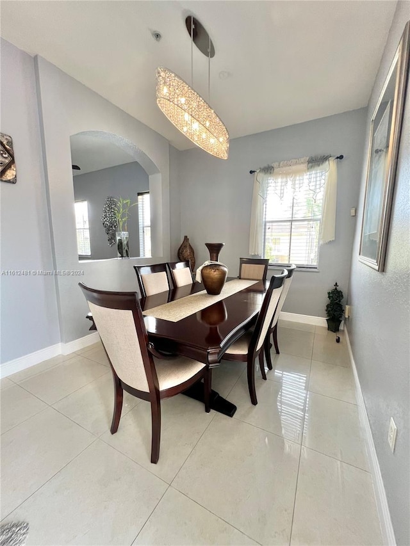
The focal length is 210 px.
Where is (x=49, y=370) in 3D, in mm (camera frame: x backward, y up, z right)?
(-2078, -960, -1537)

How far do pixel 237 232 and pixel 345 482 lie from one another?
3.16 metres

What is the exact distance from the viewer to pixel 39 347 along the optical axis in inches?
87.4

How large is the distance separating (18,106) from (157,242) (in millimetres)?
2240

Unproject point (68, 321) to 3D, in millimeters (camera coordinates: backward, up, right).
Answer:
(-2416, -550, -1560)

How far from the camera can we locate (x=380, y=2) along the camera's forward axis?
151 cm

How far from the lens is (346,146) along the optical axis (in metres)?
2.82

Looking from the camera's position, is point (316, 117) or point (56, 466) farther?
point (316, 117)

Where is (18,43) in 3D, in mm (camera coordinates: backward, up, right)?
(-1874, 2044, -1660)

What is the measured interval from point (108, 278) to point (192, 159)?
8.74ft

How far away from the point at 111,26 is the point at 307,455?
135 inches

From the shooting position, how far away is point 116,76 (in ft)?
7.34

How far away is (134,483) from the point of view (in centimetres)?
110

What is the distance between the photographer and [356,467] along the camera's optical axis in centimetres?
117

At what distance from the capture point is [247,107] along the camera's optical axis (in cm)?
273

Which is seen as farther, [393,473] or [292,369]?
[292,369]

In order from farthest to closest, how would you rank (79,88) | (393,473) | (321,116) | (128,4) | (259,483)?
(321,116) > (79,88) > (128,4) > (259,483) > (393,473)

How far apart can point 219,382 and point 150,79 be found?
320 centimetres

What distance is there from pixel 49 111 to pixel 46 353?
2.50 meters

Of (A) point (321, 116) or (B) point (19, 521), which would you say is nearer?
(B) point (19, 521)

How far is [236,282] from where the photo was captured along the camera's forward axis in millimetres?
2592

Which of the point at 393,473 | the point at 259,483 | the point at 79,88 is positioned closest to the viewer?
the point at 393,473

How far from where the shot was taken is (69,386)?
1852 mm
